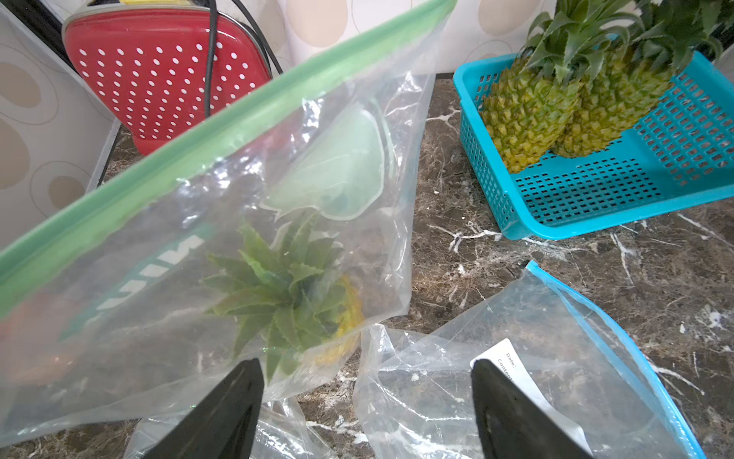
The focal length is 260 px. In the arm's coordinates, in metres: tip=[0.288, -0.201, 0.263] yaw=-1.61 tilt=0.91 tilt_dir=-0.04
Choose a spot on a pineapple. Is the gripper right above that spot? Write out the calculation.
Pineapple: at (531, 102)
Where the gripper would land: (363, 363)
Offset right in the picture ≈ 0.203 m
Offset up in the picture ≈ 0.267 m
Picture right, in the arm's axes = (cos(yaw), sin(yaw)) = (cos(-1.61), sin(-1.61)) = (-0.039, -0.999)
Picture up, in the arm's axes = (-sin(yaw), cos(yaw)) = (0.999, -0.039)
Move = offset right × picture right + offset up × picture up = 0.203 × (-0.039, -0.999) + 0.267 × (0.999, -0.039) = (0.259, -0.213) m
Target = tip + move = (0.288, -0.201) + (0.259, -0.213) = (0.547, -0.414) m
Length of the move = √(0.259² + (-0.213)²) = 0.335 m
Lined up (within 0.02 m)? 0.335 ≥ 0.02, so no
